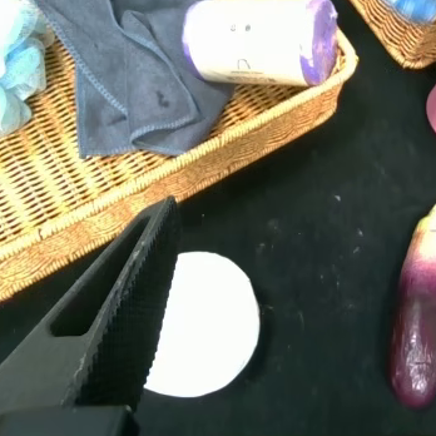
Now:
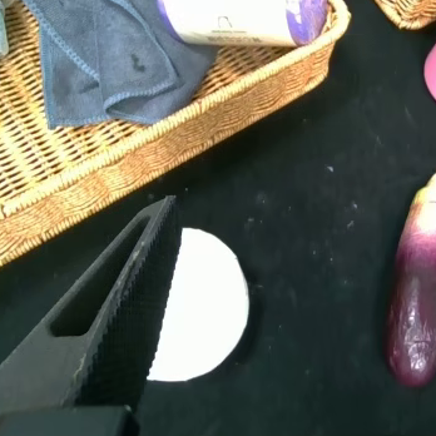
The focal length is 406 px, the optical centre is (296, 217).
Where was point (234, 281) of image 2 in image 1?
[246, 302]
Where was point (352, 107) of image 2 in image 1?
[359, 140]
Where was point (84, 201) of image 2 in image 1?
[110, 225]
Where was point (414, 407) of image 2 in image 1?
[415, 428]
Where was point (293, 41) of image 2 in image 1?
[305, 82]
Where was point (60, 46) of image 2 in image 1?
[93, 84]
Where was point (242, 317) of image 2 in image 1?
[253, 336]
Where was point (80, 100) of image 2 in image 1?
[108, 132]
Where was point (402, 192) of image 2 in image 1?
[405, 221]
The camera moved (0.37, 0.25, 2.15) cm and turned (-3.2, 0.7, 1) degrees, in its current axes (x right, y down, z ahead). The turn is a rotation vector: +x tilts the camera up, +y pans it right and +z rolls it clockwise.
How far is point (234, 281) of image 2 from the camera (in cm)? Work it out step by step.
Match in image 1: (246, 302)
Lens distortion: small
Corrected for the turn = (246, 302) rotated by (3.2, -0.7, -1) degrees = (243, 280)
Parallax in x = 243 − 234 = 9 px, too small to triangulate
Depth ≈ 28.0 cm
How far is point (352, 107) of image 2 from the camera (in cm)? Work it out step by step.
Match in image 1: (359, 140)
Lens distortion: small
Corrected for the turn = (359, 140) rotated by (3.2, -0.7, -1) degrees = (353, 115)
Parallax in y = 115 − 107 = 8 px, too small to triangulate
Depth ≈ 35.5 cm
